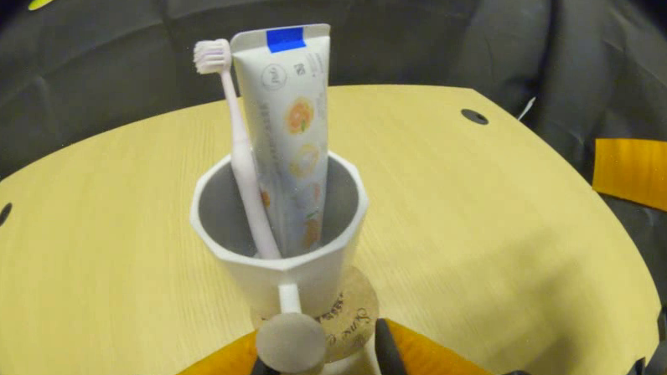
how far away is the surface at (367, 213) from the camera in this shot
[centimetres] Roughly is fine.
around 25 cm
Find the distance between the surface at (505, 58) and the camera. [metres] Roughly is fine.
around 0.54 m
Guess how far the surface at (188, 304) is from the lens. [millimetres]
around 166 mm
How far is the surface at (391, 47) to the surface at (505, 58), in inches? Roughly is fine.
around 14 in
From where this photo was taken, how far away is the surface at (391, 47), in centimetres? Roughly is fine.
around 49 cm
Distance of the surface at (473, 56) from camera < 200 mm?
no
